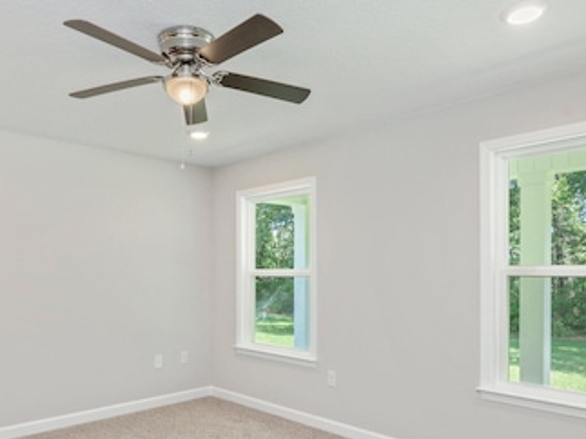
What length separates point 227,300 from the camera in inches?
194

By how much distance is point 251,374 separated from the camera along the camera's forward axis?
4605mm

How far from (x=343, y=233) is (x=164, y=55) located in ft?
7.21

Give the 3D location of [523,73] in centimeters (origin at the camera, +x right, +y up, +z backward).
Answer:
(125, 78, -304)

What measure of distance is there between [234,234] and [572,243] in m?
2.84

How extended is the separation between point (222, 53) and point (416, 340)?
7.86 feet

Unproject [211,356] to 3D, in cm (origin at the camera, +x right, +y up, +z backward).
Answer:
(-86, -144, -500)

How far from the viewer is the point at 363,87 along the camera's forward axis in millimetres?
3154

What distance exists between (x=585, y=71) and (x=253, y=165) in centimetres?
267

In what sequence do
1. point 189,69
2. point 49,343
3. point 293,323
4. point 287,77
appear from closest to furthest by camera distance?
point 189,69 → point 287,77 → point 49,343 → point 293,323

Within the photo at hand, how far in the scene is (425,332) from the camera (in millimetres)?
3485

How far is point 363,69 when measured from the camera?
288 cm

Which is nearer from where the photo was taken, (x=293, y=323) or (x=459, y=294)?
(x=459, y=294)

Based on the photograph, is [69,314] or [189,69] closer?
[189,69]

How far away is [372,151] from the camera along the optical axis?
12.8 feet

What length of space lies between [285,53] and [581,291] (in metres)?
2.16

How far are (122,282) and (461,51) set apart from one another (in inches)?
126

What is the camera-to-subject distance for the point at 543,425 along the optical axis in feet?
9.58

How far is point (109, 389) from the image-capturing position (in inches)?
163

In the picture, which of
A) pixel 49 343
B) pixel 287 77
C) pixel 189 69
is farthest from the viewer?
pixel 49 343

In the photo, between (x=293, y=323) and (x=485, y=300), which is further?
(x=293, y=323)

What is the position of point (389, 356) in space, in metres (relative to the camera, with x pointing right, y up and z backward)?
(0.69, -1.02, -3.65)

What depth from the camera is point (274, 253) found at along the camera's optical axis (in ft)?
15.9
